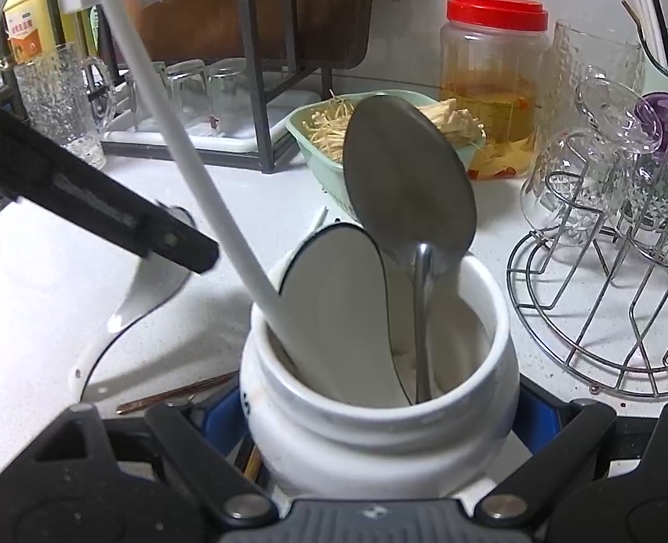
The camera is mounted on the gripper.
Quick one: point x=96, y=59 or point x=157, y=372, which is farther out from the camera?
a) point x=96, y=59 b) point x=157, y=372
a)

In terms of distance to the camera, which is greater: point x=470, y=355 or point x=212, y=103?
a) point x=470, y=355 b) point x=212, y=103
b)

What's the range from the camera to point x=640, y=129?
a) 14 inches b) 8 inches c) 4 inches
b)

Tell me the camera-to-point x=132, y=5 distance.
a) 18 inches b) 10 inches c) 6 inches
a)

